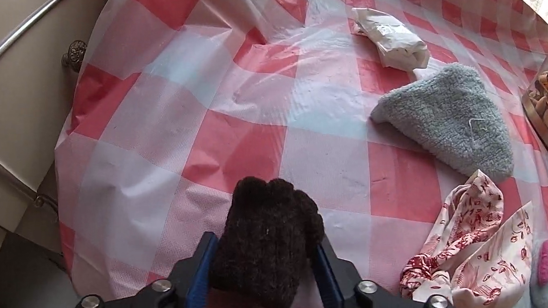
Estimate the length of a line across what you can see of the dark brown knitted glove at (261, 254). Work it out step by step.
Real size ≈ 5.2 cm
Endpoints: (245, 296), (290, 183)
Size in pixels = √((290 − 245)² + (296 − 183)²) = 122 px
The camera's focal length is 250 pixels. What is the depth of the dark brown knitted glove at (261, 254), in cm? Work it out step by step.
Depth = focal length × real size ÷ size in pixels = 250 × 5.2 ÷ 122 = 10.7 cm
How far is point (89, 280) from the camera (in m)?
0.107
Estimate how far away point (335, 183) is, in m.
0.145
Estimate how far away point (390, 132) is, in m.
0.166
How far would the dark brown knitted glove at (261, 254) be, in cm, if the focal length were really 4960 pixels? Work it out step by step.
Depth = focal length × real size ÷ size in pixels = 4960 × 5.2 ÷ 122 = 211.4 cm
